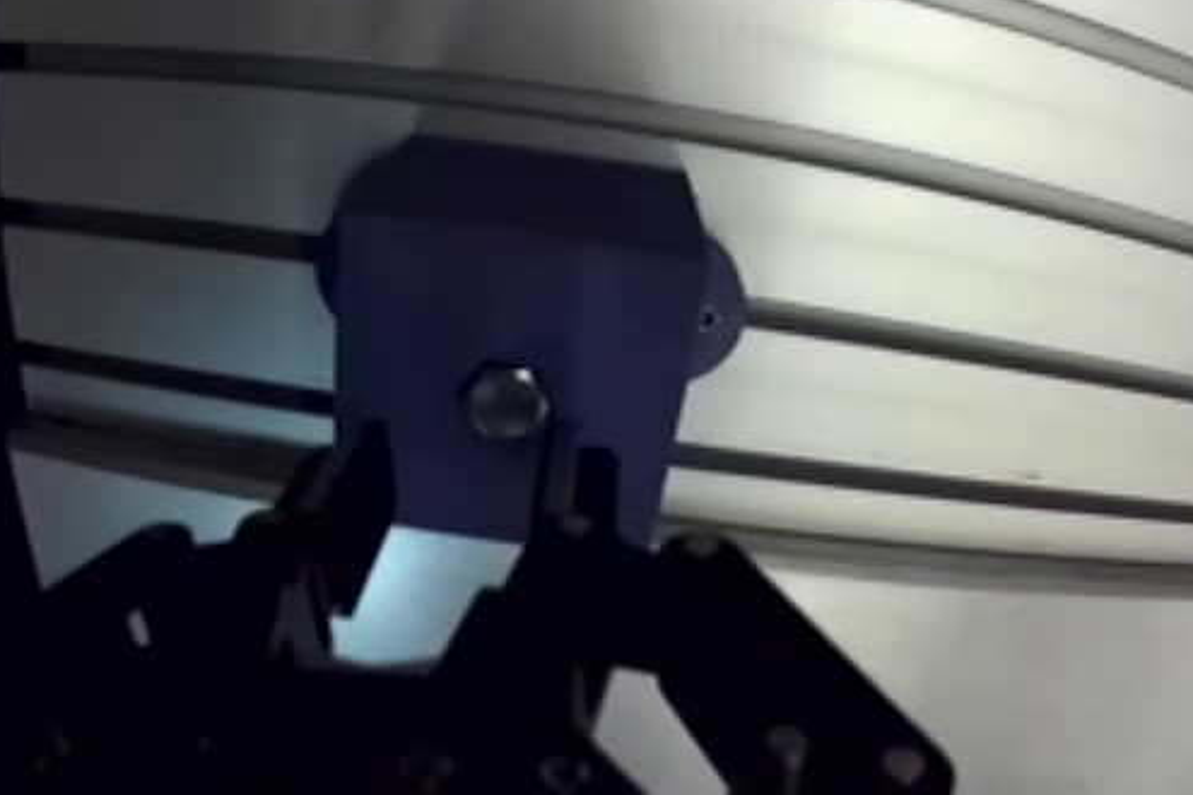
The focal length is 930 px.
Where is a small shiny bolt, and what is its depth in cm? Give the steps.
Location: (502, 401)
Endpoints: (463, 402), (548, 402)
Size in pixels = 548 − 463 = 85 px
Physical size ≈ 1.8 cm
Distance from the camera = focal length × physical size ÷ size in pixels = 930 × 1.8 ÷ 85 = 19.7 cm
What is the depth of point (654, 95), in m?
0.232
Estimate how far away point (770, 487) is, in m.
0.289
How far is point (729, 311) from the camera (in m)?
0.250
